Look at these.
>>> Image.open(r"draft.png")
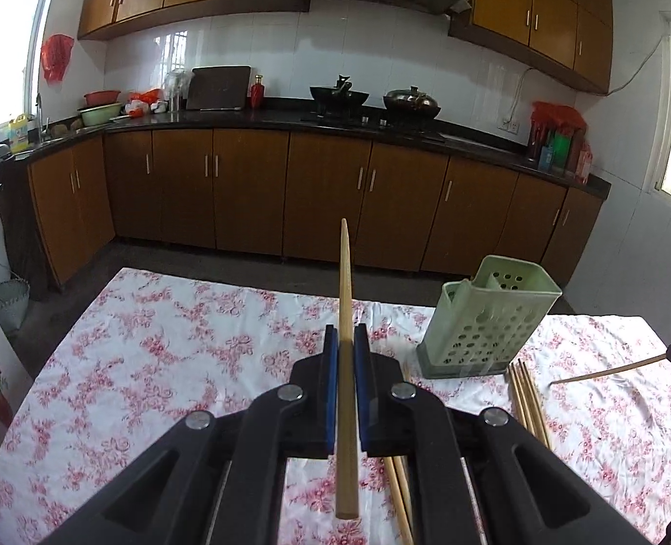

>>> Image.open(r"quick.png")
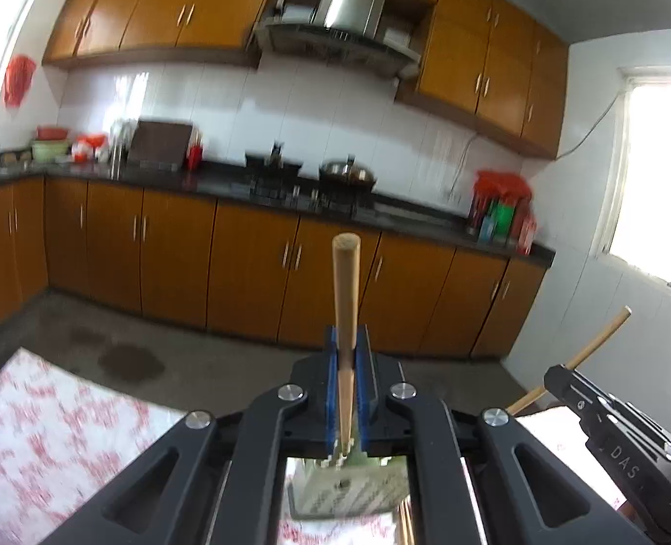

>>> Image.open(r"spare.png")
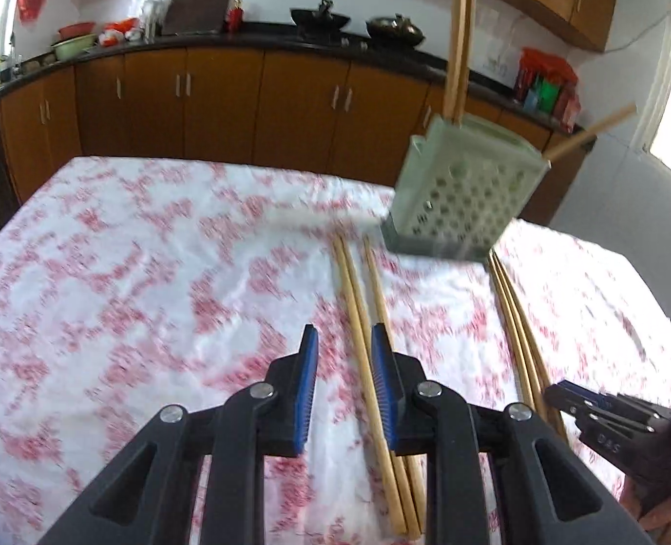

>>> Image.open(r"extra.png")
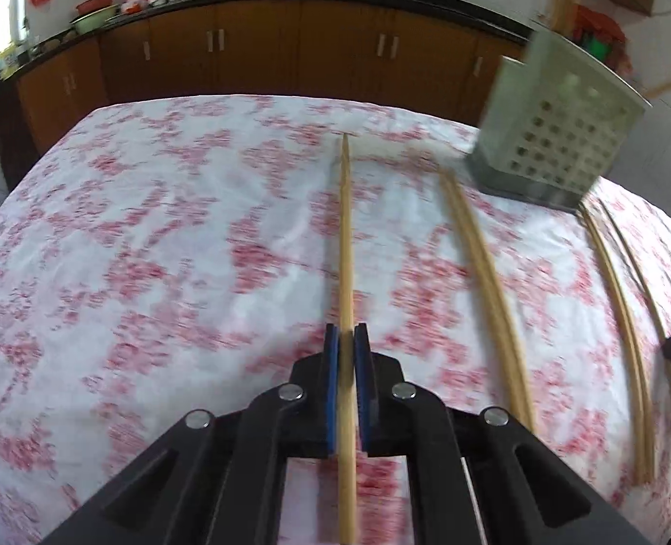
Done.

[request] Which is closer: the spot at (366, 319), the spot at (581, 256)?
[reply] spot at (366, 319)
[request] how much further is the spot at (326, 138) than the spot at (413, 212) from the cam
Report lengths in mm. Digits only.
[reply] 46
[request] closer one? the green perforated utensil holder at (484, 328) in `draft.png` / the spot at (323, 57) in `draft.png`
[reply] green perforated utensil holder at (484, 328) in `draft.png`
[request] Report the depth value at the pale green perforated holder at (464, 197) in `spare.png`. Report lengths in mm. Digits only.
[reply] 251
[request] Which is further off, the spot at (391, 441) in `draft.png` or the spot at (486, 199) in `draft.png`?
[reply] spot at (486, 199) in `draft.png`
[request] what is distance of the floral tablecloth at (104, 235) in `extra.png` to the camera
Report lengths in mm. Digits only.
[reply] 150
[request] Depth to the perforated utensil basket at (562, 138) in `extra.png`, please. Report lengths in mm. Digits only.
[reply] 162
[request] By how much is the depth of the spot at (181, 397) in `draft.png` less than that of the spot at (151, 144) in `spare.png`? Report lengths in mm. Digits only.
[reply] 984
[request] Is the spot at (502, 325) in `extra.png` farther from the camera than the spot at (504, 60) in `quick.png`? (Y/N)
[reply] N
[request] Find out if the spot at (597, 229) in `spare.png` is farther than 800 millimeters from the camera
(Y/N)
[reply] Y
